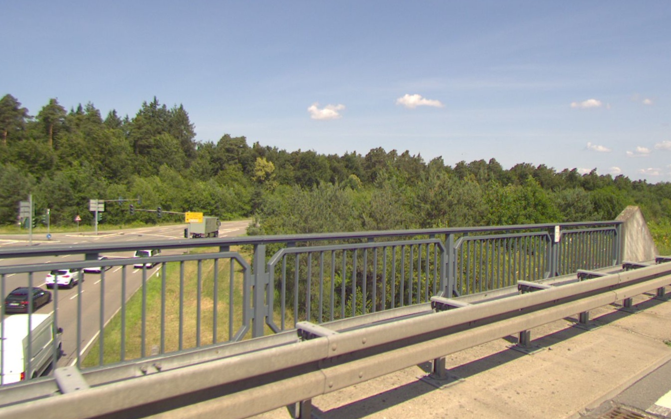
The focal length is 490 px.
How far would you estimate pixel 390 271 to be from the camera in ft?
43.4

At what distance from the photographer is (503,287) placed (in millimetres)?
10992

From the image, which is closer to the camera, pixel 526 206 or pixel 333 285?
pixel 333 285

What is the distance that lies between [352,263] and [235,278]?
1511 cm

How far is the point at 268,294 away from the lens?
1664 inches

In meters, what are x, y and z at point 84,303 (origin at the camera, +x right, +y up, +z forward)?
(-18.42, -6.63, 36.21)

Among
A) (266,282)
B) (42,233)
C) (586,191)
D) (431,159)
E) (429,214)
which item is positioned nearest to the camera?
(429,214)

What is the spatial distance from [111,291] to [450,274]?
35658 millimetres

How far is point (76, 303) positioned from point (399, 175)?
2953 centimetres

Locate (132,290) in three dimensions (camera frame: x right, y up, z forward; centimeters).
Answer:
(-1707, -655, 4159)

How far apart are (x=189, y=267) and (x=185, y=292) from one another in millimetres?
12645

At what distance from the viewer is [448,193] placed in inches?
1448

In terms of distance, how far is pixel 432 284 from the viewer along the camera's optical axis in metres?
12.7

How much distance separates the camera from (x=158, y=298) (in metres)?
39.2

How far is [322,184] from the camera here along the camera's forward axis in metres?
44.8

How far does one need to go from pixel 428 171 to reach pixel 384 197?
20.3 ft

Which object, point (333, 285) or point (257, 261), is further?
point (257, 261)

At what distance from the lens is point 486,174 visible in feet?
184

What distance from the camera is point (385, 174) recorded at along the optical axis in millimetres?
43365

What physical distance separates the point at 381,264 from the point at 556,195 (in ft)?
194

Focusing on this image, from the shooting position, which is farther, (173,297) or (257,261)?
(257,261)

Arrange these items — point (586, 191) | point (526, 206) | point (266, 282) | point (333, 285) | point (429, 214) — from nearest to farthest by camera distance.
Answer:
point (429, 214), point (333, 285), point (266, 282), point (526, 206), point (586, 191)

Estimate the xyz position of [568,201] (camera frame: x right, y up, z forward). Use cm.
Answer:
(2900, 92, 6191)
